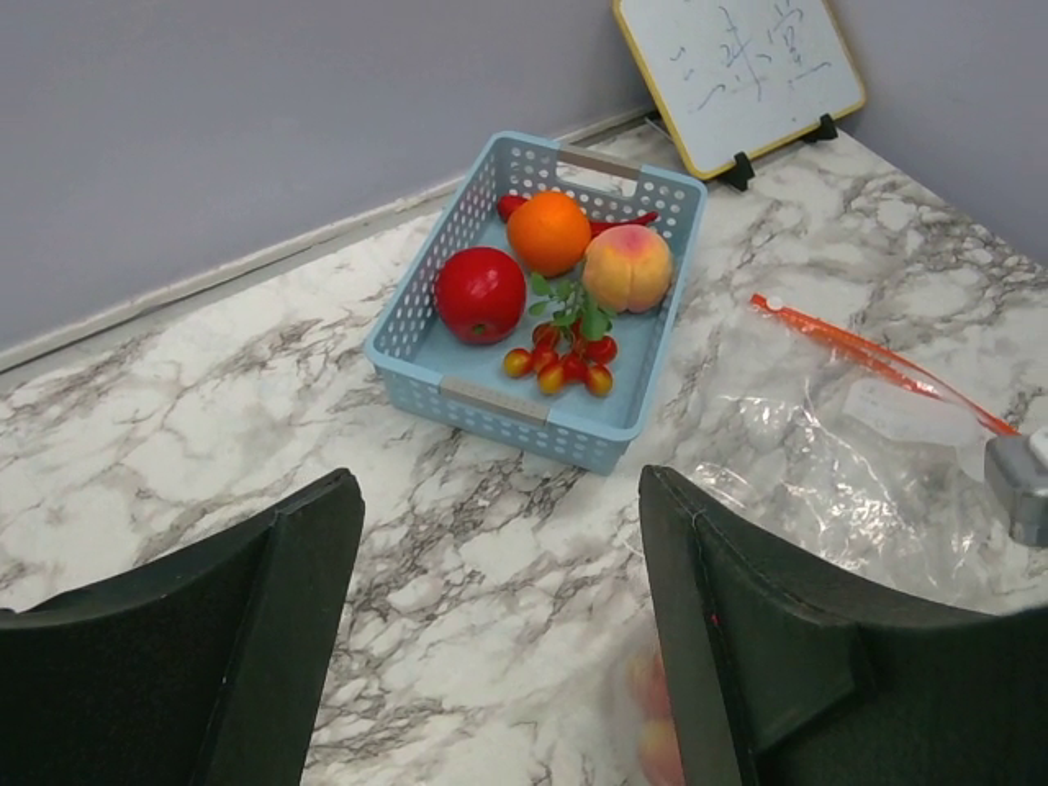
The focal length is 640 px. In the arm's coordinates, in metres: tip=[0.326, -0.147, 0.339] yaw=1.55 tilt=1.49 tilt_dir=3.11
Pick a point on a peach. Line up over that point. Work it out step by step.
Peach: pixel (627, 274)
Where the gripper would land: (489, 719)
Offset right in the picture ≈ 0.109 m
Offset up in the picture ≈ 0.333 m
Picture right, in the arm's axes = (cos(yaw), sin(yaw)) = (cos(1.55), sin(1.55)) = (0.021, 1.000)
Picture up, in the arm's axes = (-sin(yaw), cos(yaw)) = (-1.000, 0.021)
Move = offset right × picture right + offset up × picture up = 0.109 × (0.021, 1.000) + 0.333 × (-1.000, 0.021) = (-0.331, 0.116) m
Target = tip + move = (0.326, -0.147) + (-0.331, 0.116) = (-0.005, -0.031) m
Length of the move = √((-0.331)² + 0.116²) = 0.351 m
Lined up already (within 0.02 m)? 0.351 ≥ 0.02, so no
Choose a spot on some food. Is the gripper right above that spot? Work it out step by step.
Food: pixel (482, 287)
Where the gripper would land: (489, 719)
Offset right in the picture ≈ -0.013 m
Offset up in the picture ≈ 0.302 m
Picture right, in the arm's axes = (cos(yaw), sin(yaw)) = (cos(1.55), sin(1.55)) = (0.021, 1.000)
Picture up, in the arm's axes = (-sin(yaw), cos(yaw)) = (-1.000, 0.021)
Move = offset right × picture right + offset up × picture up = -0.013 × (0.021, 1.000) + 0.302 × (-1.000, 0.021) = (-0.302, -0.007) m
Target = tip + move = (0.326, -0.147) + (-0.302, -0.007) = (0.024, -0.154) m
Length of the move = √((-0.302)² + (-0.007)²) = 0.302 m
Lined up (within 0.02 m)? 0.302 ≥ 0.02, so no
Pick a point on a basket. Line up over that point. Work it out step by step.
Basket: pixel (452, 383)
Where the gripper would land: (489, 719)
Offset right in the picture ≈ -0.031 m
Offset up in the picture ≈ 0.203 m
Picture right, in the arm's axes = (cos(yaw), sin(yaw)) = (cos(1.55), sin(1.55)) = (0.021, 1.000)
Picture up, in the arm's axes = (-sin(yaw), cos(yaw)) = (-1.000, 0.021)
Move = offset right × picture right + offset up × picture up = -0.031 × (0.021, 1.000) + 0.203 × (-1.000, 0.021) = (-0.204, -0.027) m
Target = tip + move = (0.326, -0.147) + (-0.204, -0.027) = (0.122, -0.174) m
Length of the move = √((-0.204)² + (-0.027)²) = 0.206 m
Lined up already (within 0.02 m)? 0.206 ≥ 0.02, so no
